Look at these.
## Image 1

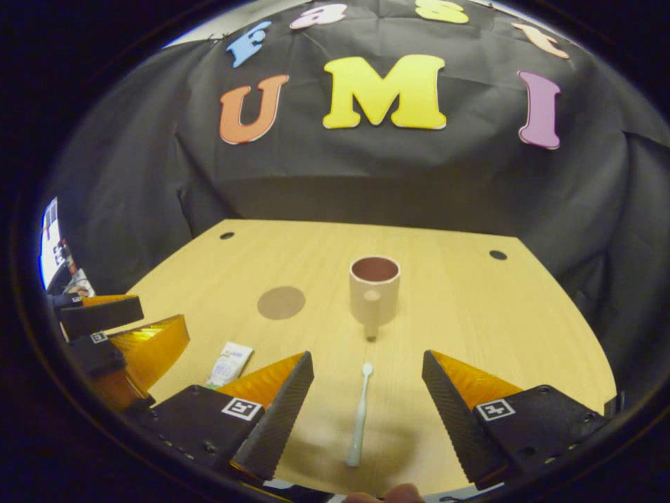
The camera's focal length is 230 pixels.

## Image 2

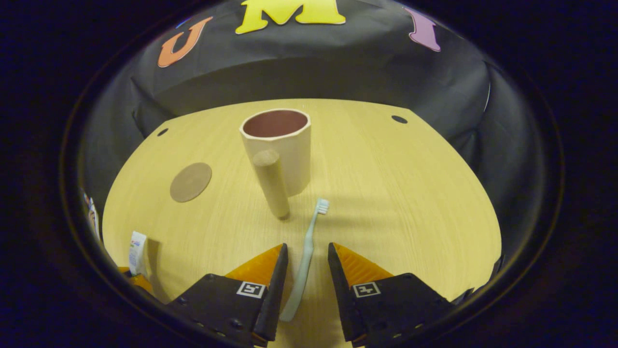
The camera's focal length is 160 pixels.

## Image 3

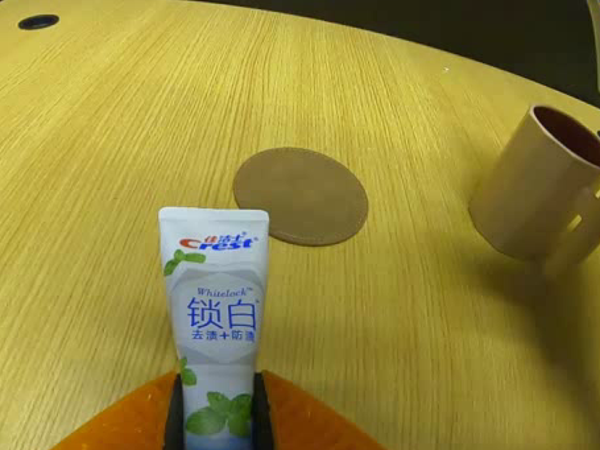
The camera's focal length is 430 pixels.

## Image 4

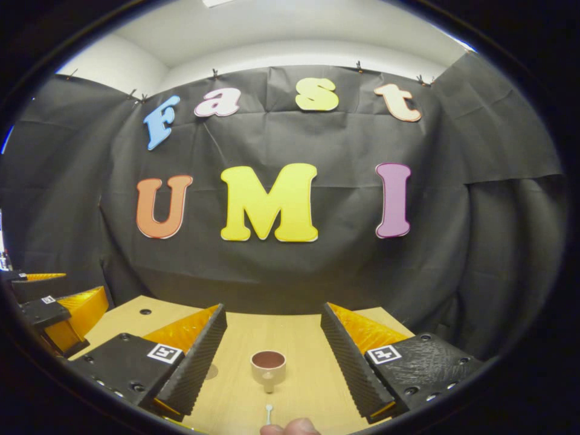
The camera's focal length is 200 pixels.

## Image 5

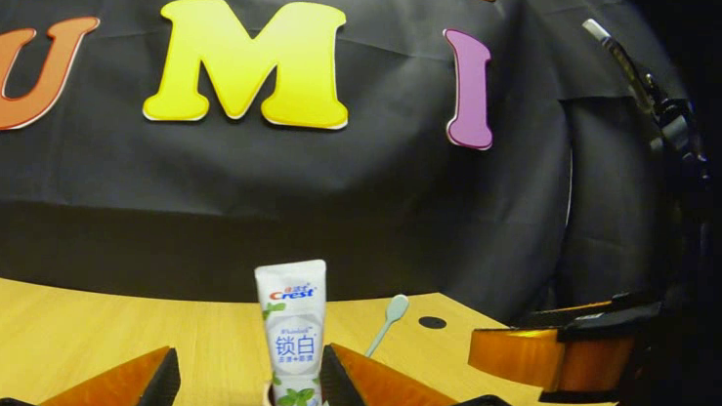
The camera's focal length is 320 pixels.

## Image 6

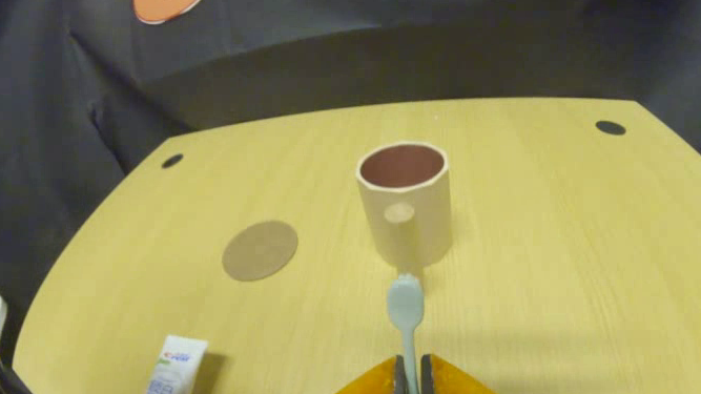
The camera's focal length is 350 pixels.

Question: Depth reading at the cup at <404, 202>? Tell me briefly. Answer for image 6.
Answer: It's 24.9 cm away.

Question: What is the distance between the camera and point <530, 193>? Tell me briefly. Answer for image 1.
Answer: I'd estimate 47.9 cm.

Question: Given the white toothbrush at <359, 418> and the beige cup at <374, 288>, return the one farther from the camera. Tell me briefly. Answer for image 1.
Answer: The beige cup is the more distant one.

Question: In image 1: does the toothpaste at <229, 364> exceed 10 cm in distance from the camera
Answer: yep

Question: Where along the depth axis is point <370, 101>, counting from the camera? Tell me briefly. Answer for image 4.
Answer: Roughly 73.6 cm from the viewpoint.

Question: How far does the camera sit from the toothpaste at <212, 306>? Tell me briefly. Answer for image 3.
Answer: 12.6 cm or so.

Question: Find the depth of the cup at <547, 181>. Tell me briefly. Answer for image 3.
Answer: Estimated at 21.8 cm.

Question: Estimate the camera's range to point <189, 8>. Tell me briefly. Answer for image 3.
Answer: It's about 44.2 cm away.

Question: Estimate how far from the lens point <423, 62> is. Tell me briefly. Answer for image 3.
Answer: Around 46.0 cm.

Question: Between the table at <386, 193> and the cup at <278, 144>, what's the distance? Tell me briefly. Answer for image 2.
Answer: Roughly 16.7 cm.

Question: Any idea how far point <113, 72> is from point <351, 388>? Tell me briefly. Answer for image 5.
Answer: About 58.8 cm, straight-line.

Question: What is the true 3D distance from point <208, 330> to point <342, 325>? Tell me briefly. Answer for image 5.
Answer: Looks like 21.0 cm.

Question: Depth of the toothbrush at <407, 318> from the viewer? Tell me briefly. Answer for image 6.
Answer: Roughly 12.6 cm from the viewpoint.

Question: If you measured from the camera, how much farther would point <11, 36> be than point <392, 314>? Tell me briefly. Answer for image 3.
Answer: It's 11.9 cm farther away.

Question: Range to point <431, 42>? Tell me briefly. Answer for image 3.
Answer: Roughly 51.0 cm.

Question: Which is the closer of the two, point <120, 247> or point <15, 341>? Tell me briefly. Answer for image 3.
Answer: Point <15, 341> is nearer.

